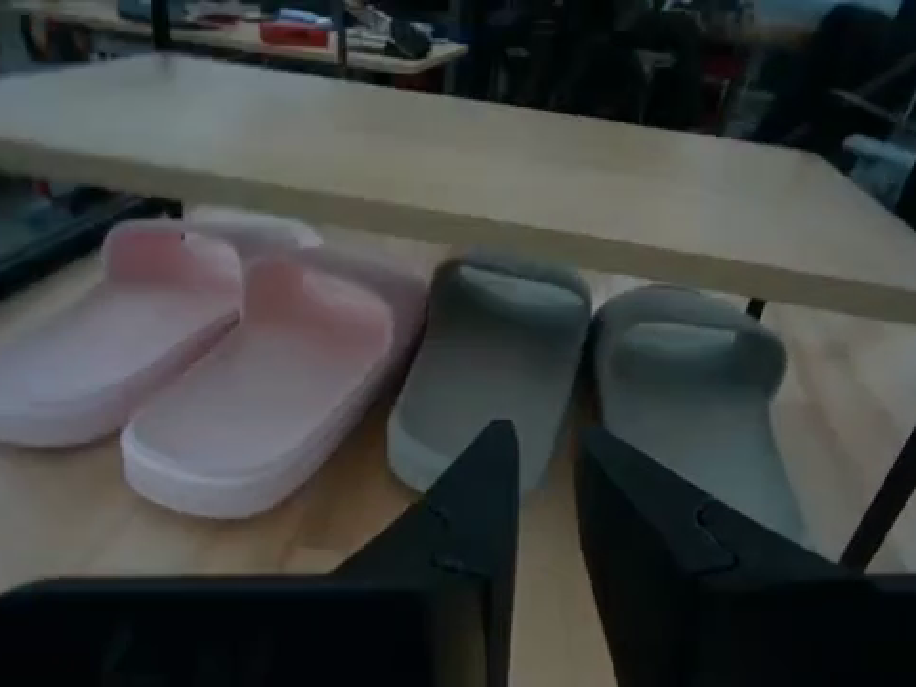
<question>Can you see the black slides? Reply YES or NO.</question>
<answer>NO</answer>
<question>Locate any pink slides with one point.</question>
<answer><197, 348></answer>
